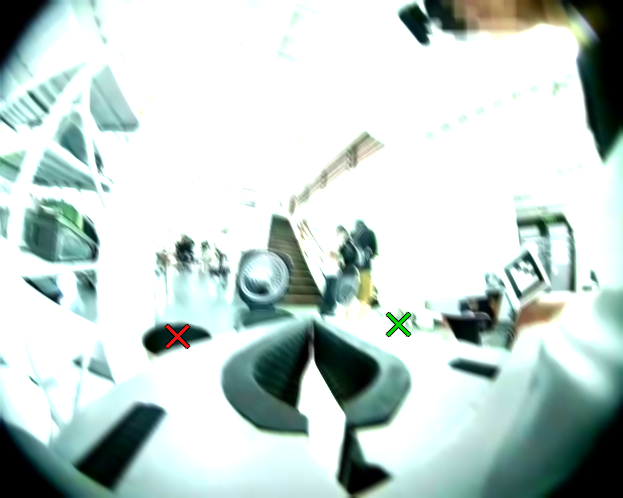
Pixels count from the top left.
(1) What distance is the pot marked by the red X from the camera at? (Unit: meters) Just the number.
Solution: 0.42
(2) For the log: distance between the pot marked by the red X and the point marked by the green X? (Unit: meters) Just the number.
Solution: 2.82
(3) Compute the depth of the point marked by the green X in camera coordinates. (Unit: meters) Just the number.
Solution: 2.25
